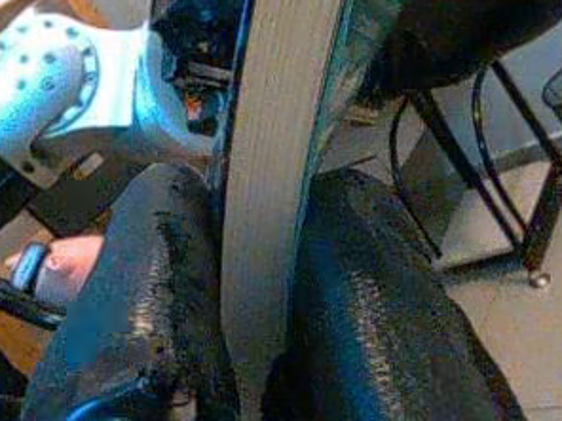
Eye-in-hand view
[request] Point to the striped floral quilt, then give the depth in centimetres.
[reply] This image doesn't seem to have a striped floral quilt in it.
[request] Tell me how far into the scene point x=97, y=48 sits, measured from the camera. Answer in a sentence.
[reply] Point x=97, y=48 sits about 30.1 cm away.
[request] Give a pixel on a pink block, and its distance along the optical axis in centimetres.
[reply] I'd need a view that shows the pink block, and this one doesn't.
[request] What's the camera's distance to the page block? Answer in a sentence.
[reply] It's about 6.4 cm away.
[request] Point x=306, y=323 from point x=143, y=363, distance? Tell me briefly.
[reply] About 1.7 cm apart.
